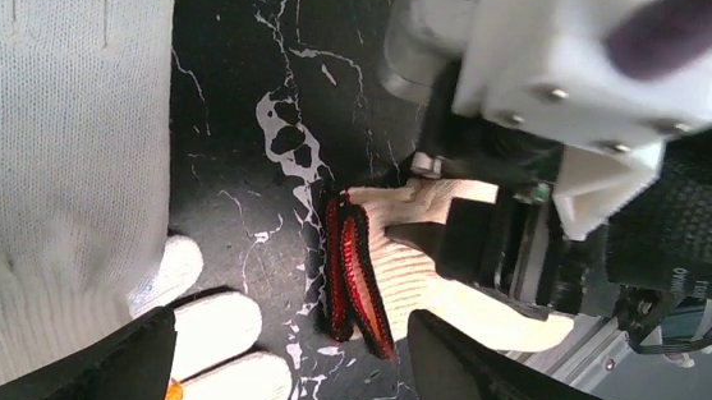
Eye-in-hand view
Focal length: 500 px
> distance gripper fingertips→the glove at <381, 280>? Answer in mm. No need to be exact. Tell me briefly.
103 millimeters.
